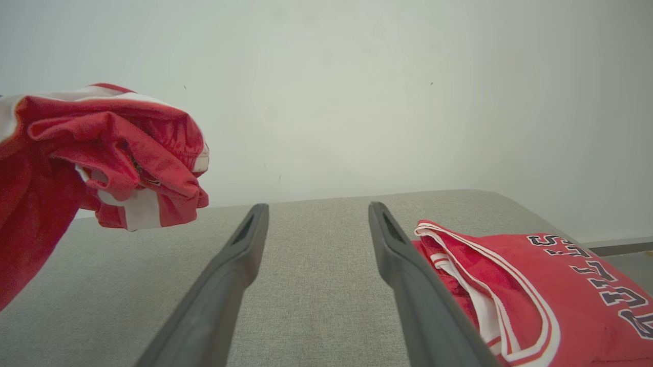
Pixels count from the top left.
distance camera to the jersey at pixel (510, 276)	0.231 m.
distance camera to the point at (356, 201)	0.481 m.
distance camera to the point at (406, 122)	0.603 m.
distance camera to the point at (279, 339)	0.221 m.
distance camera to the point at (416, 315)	0.062 m.
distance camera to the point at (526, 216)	0.395 m.
